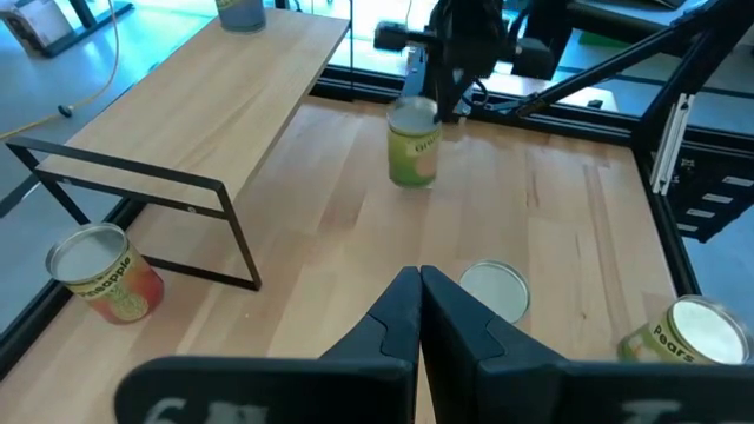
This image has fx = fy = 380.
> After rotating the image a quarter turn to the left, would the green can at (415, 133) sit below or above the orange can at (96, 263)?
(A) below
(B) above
B
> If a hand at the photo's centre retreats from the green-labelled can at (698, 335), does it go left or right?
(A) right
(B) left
B
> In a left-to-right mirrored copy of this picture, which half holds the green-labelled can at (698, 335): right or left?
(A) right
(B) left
B
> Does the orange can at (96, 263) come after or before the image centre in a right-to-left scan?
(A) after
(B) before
A
